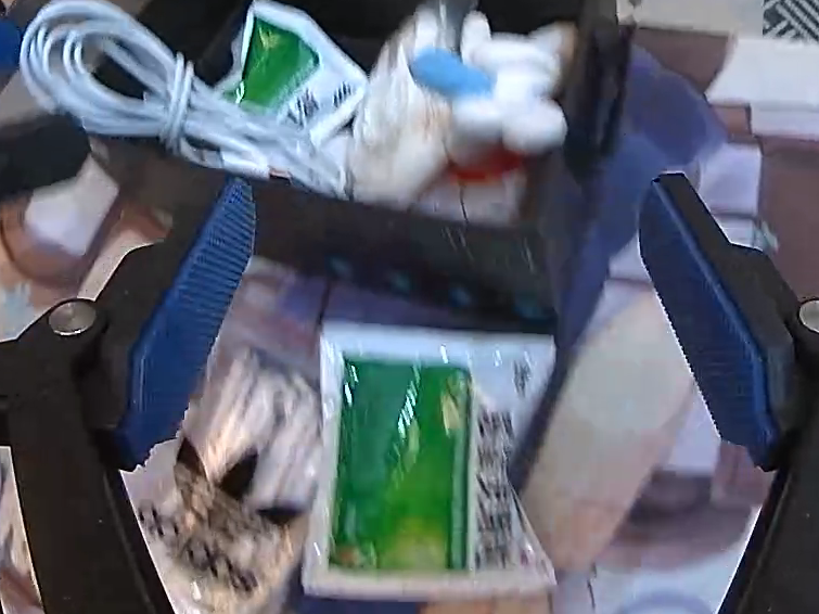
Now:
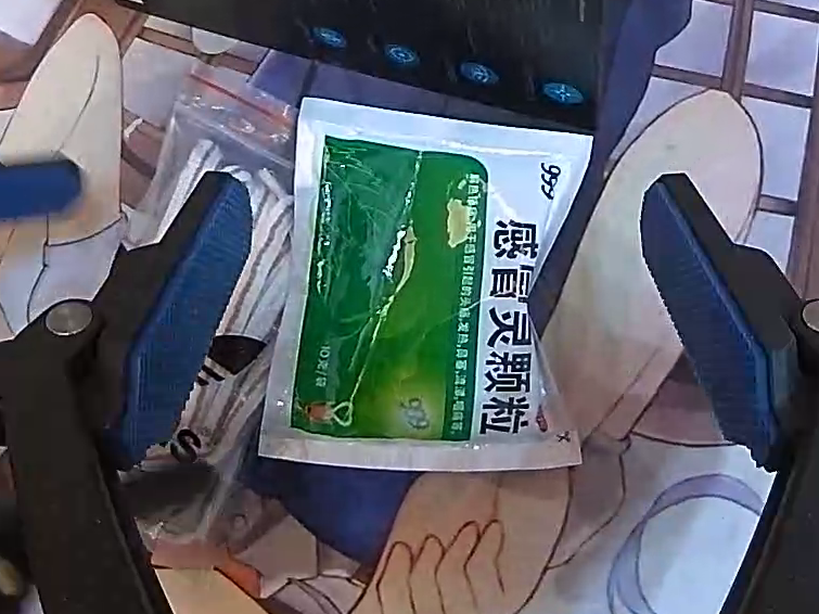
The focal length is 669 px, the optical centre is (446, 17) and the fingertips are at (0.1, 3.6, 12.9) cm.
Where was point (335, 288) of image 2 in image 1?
[357, 468]
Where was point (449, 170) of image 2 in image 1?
[442, 376]
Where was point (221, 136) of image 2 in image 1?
[258, 345]
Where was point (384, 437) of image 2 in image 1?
[401, 574]
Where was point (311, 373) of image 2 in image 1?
[342, 530]
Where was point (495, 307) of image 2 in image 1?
[481, 476]
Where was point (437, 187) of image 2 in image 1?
[433, 389]
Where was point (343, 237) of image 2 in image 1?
[361, 429]
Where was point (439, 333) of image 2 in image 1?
[440, 498]
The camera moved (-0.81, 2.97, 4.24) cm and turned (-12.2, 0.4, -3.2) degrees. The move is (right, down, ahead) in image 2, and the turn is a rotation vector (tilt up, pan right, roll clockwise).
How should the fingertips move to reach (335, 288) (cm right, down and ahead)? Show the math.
Match in image 1: (357, 468)
Lens distortion: too large to triangulate
Estimated depth ≈ 13.4 cm
Right of the camera ≈ -2.4 cm
Down from the camera ≈ 5.8 cm
Offset = (right, down, depth) - fingertips = (-2.4, 5.8, 13.4) - (0.1, 3.6, 12.9) = (-2.5, 2.2, 0.5) cm
Between the fingers? no
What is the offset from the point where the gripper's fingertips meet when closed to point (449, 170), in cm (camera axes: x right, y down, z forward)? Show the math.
Match in image 1: (442, 376)
Lens distortion: too large to triangulate
Estimated depth ≈ 15.0 cm
Right of the camera = (x - centre x) · depth / focal length = (449 - 446) · 15.0 / 669 = 0.1 cm
Down from the camera = (y - centre y) · depth / focal length = (170 - 17) · 15.0 / 669 = 3.4 cm
Offset = (right, down, depth) - fingertips = (0.1, 3.4, 15.0) - (0.1, 3.6, 12.9) = (0.0, -0.2, 2.1) cm
Between the fingers? no
